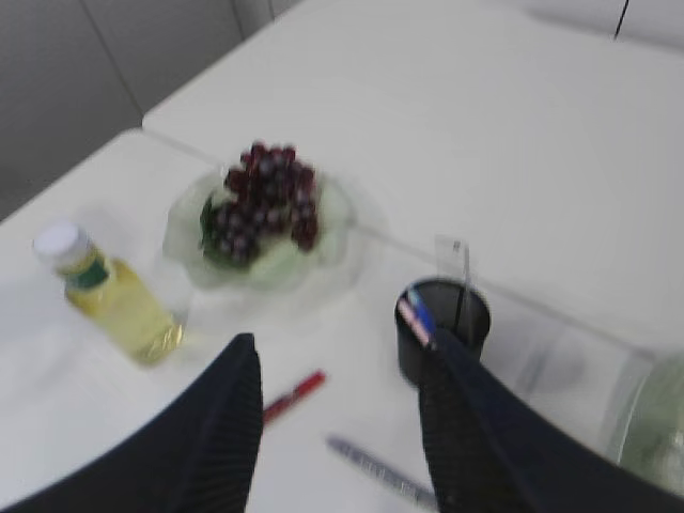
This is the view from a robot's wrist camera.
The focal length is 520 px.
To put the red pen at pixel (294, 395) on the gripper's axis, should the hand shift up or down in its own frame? down
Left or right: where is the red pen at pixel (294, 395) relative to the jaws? left
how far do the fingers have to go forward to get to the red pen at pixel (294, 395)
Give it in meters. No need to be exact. 0.31
